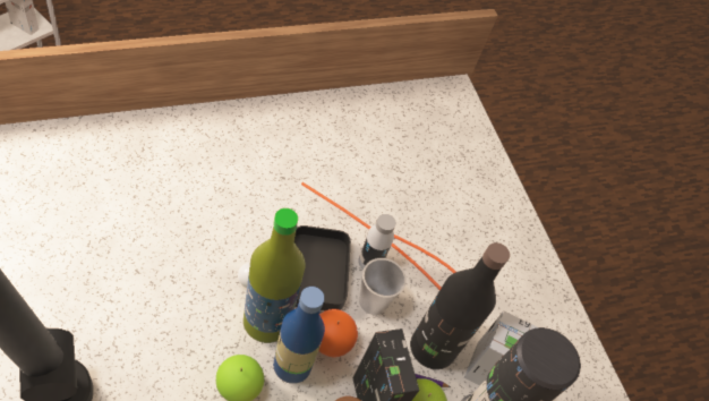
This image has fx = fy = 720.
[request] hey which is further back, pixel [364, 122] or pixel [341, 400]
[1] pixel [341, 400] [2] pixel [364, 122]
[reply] 2
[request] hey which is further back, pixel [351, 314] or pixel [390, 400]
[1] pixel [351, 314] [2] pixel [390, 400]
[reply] 1
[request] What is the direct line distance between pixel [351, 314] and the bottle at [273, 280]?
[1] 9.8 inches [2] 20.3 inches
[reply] 1
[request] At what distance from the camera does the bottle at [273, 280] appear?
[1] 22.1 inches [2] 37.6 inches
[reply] 2
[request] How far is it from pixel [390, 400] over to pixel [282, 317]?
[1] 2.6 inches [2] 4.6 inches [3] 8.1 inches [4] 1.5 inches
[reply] 3
